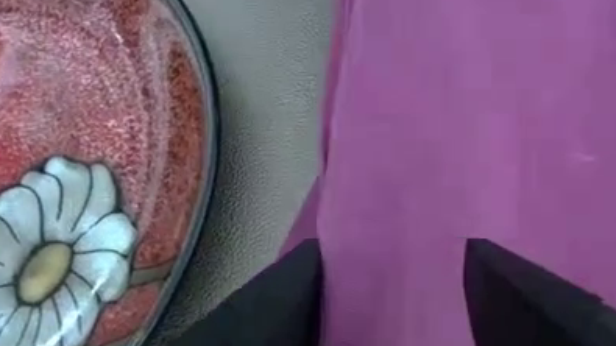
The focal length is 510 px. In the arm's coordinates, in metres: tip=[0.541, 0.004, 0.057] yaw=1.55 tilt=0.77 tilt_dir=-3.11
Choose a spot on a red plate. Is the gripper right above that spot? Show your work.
Red plate: pixel (31, 114)
Going straight down, the gripper lands at: (388, 284)
Gap right in the picture ~ -0.125 m
Gap up in the picture ~ 0.063 m
Picture right, in the arm's axes = (cos(yaw), sin(yaw)) = (cos(1.55), sin(1.55)) = (0.021, 1.000)
Picture up, in the arm's axes = (-sin(yaw), cos(yaw)) = (-1.000, 0.021)
Move = gap right * picture right + gap up * picture up = -0.125 * (0.021, 1.000) + 0.063 * (-1.000, 0.021) = (-0.066, -0.124) m
Target = tip + move = (0.541, 0.004) + (-0.066, -0.124) = (0.475, -0.120) m
Length of the move = sqrt((-0.066)**2 + (-0.124)**2) = 0.140 m
Lined up (within 0.02 m)? 0.140 >= 0.02, so no
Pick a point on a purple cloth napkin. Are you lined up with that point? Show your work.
Purple cloth napkin: pixel (516, 69)
Going straight down, the gripper lands at: (388, 284)
Gap right in the picture ~ 0.046 m
Gap up in the picture ~ 0.073 m
Picture right, in the arm's axes = (cos(yaw), sin(yaw)) = (cos(1.55), sin(1.55)) = (0.021, 1.000)
Picture up, in the arm's axes = (-sin(yaw), cos(yaw)) = (-1.000, 0.021)
Move = gap right * picture right + gap up * picture up = 0.046 * (0.021, 1.000) + 0.073 * (-1.000, 0.021) = (-0.072, 0.048) m
Target = tip + move = (0.541, 0.004) + (-0.072, 0.048) = (0.469, 0.052) m
Length of the move = sqrt((-0.072)**2 + 0.048**2) = 0.087 m
Lined up (within 0.02 m)? 0.087 >= 0.02, so no
